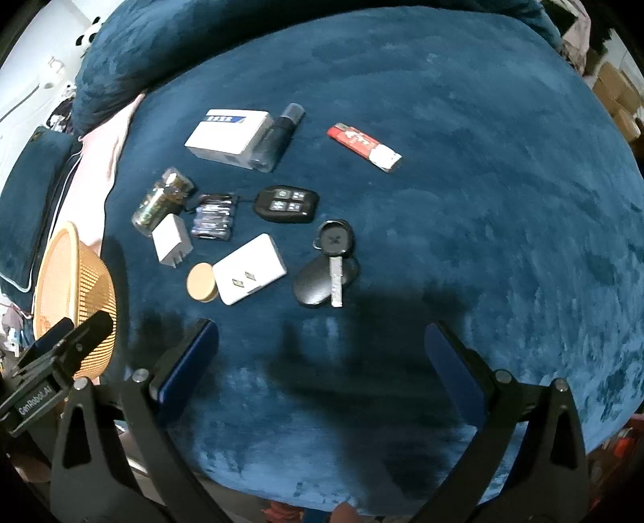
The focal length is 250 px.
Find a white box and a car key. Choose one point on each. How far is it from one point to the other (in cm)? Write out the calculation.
White box: at (256, 264), depth ≈ 21.2 cm
Car key: at (334, 235), depth ≈ 20.0 cm
Offset across the image ≈ 7.1 cm
Depth offset = 21.2 - 20.0 = 1.2 cm
Straight-line distance = sqrt(offset across the image^2 + depth offset^2) = sqrt(7.1^2 + 1.2^2) = 7.2 cm
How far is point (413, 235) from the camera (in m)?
0.192
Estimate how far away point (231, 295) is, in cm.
21.1
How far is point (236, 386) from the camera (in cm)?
19.8
